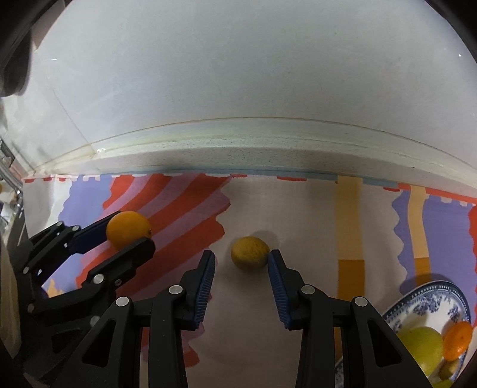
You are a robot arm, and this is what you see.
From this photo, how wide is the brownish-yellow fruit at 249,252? ~2.6 centimeters
